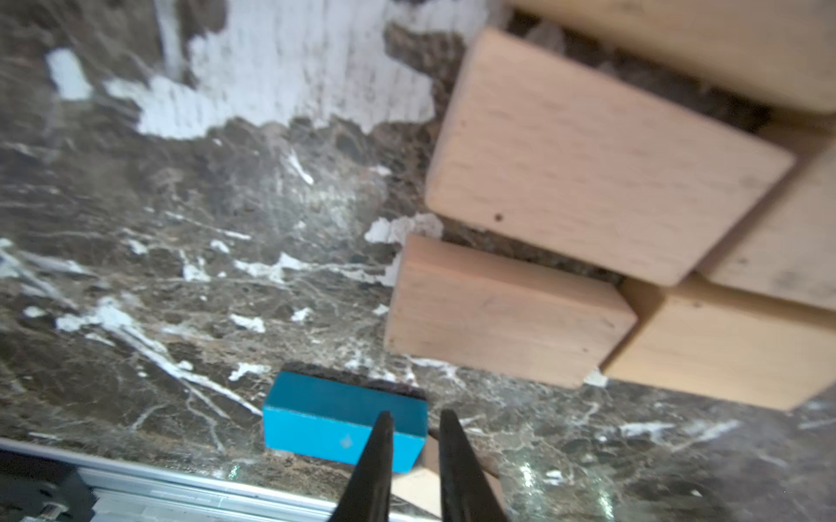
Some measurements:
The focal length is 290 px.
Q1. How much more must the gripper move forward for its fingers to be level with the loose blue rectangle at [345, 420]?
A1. 0.008 m

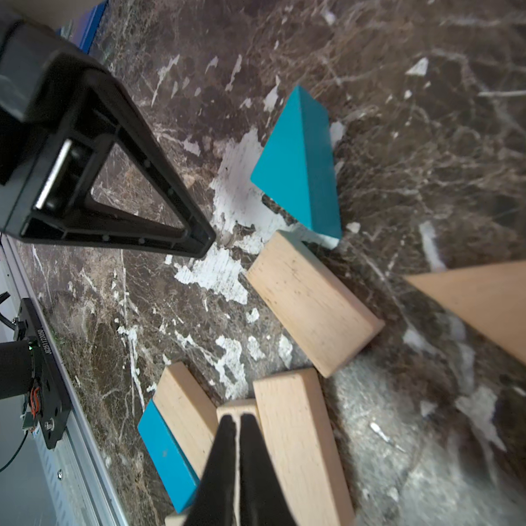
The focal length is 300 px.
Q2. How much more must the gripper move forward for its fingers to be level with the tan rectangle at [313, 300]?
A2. 0.045 m

